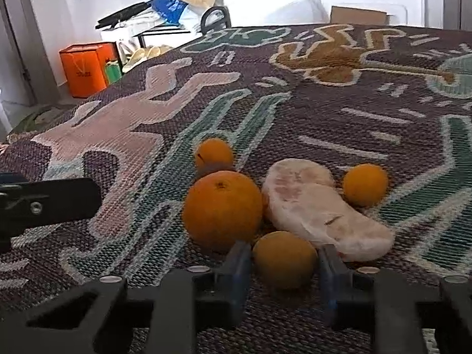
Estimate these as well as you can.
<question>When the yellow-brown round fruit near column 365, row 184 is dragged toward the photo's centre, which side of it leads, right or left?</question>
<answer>left</answer>
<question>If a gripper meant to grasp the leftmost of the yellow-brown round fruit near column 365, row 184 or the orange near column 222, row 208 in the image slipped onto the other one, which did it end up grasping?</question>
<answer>the yellow-brown round fruit</answer>
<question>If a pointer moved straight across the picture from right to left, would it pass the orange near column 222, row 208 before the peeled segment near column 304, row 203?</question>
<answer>no</answer>
